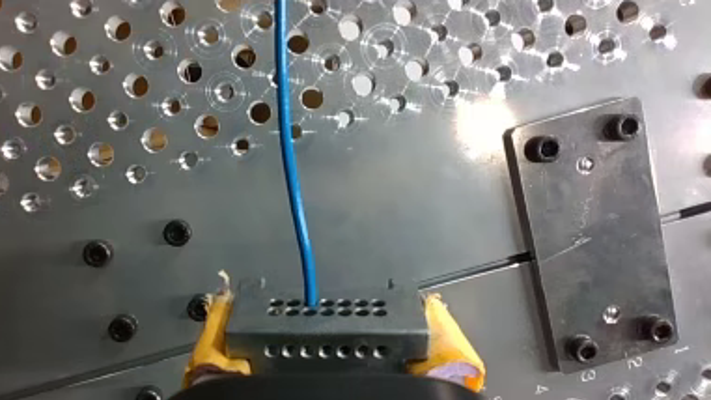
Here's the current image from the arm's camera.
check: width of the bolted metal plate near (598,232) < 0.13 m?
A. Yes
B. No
A. Yes
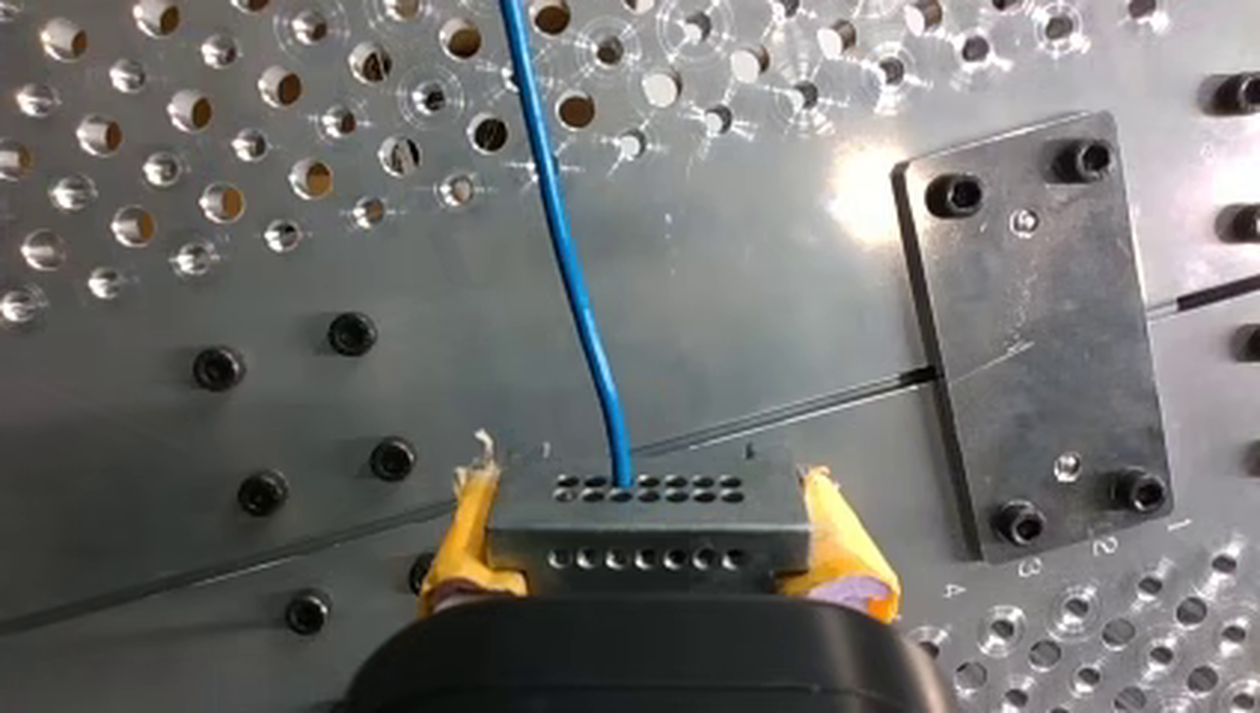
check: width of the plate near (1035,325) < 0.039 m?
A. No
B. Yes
A. No
